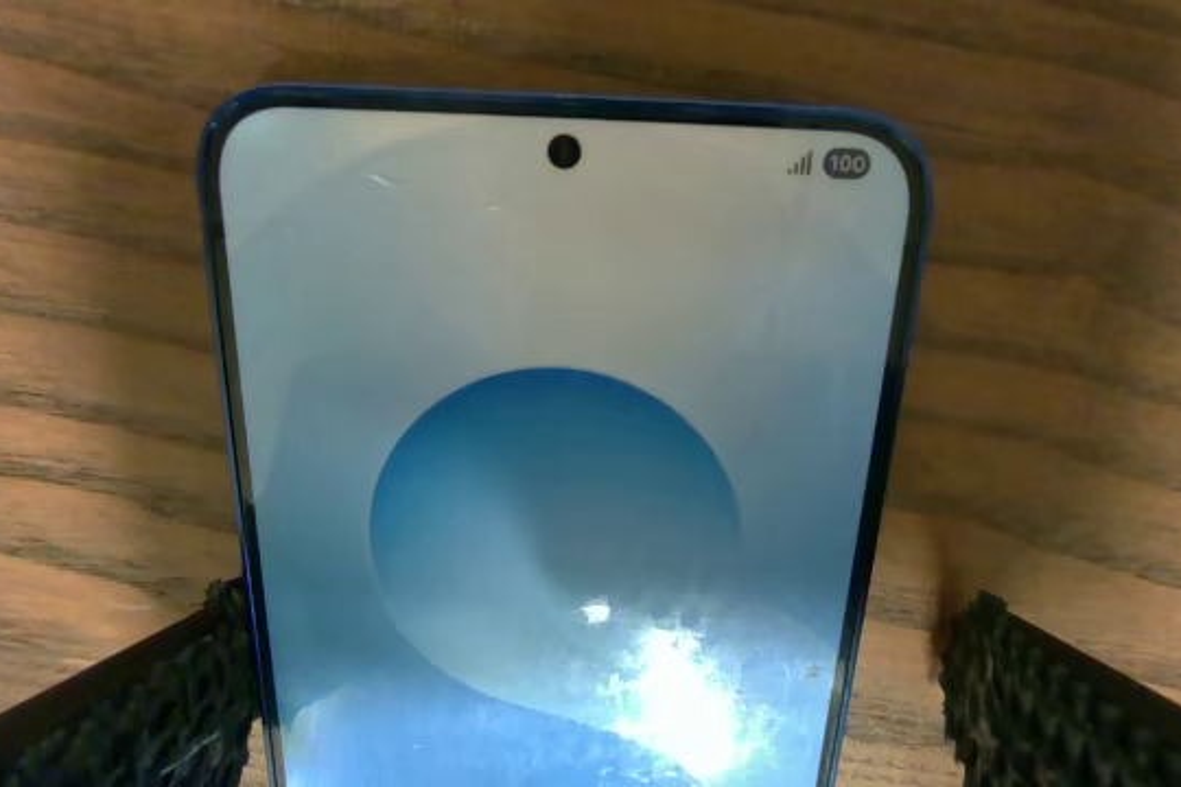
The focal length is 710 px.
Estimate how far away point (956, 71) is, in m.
0.077
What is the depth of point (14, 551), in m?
0.092
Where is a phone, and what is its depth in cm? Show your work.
Position in the image: (565, 294)
Opposite edges: (229, 433), (890, 446)
Size in pixels = √((890 - 229)² + (446 - 433)²) = 661 px
Real size ≈ 7.3 cm
Distance from the camera = focal length · real size / size in pixels = 710 · 7.3 / 661 = 7.8 cm
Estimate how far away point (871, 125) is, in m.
0.070
